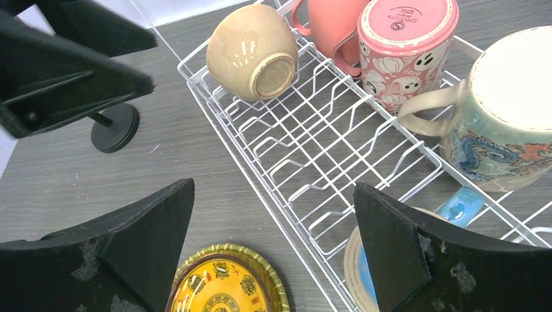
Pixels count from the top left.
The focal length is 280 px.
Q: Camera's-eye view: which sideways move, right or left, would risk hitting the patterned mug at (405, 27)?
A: right
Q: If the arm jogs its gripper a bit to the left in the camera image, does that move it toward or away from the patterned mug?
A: away from
